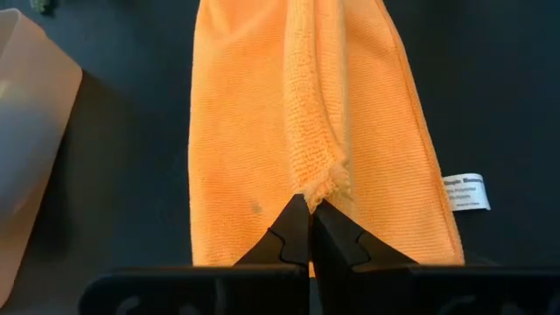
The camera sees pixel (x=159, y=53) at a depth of 27.8 cm.
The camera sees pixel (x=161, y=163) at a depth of 23.4 cm.
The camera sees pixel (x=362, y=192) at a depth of 17.2 cm.
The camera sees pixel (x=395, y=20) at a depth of 22.2 cm.
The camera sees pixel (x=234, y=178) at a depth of 19.3 cm.
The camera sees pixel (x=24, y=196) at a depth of 23.8 cm.
